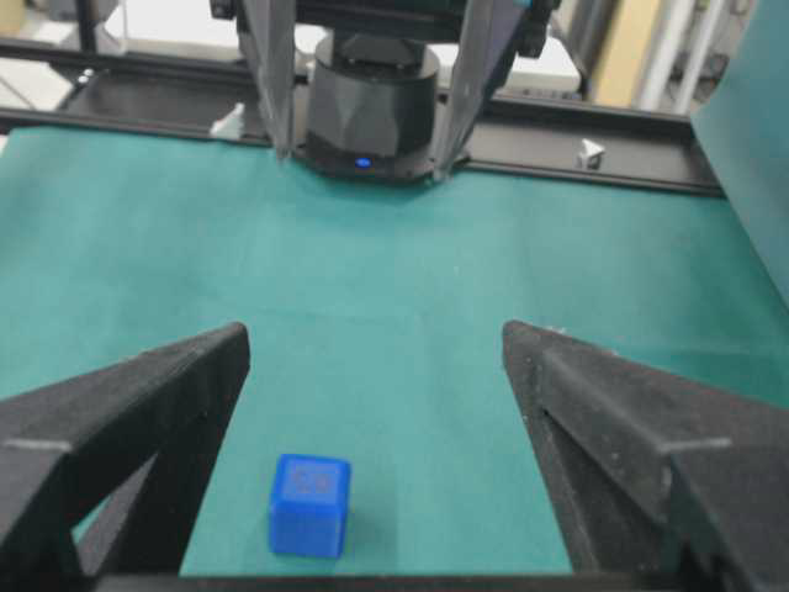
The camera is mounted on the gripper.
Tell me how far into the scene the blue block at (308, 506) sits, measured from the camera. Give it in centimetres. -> 40.0 cm from the camera.
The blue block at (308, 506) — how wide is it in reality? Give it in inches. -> I'd say 1.5 in.
